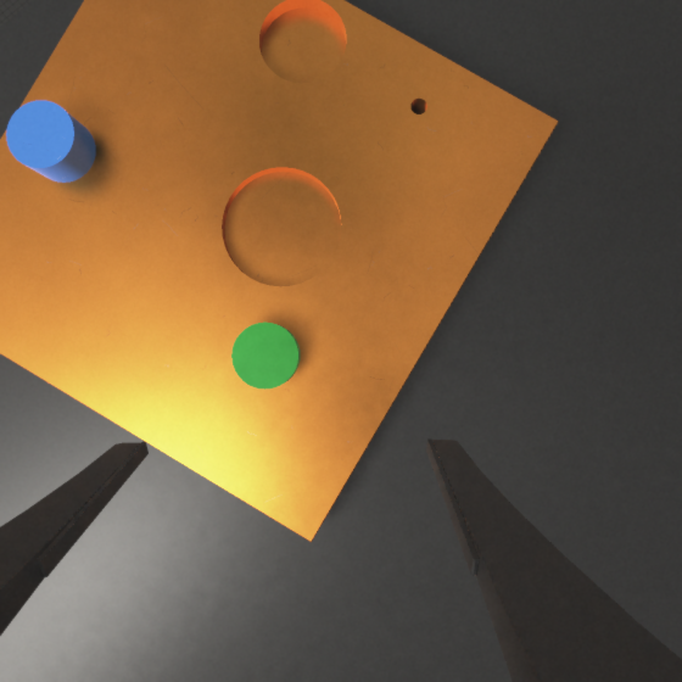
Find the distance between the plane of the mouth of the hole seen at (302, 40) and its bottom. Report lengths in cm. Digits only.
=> 0.5
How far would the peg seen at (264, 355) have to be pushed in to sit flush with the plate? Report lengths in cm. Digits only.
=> 0.6
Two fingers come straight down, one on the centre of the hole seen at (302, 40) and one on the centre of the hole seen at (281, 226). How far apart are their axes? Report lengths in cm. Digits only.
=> 8.4
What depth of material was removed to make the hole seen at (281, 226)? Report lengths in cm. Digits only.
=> 0.3
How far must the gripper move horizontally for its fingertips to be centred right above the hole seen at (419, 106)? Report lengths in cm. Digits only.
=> 14.2
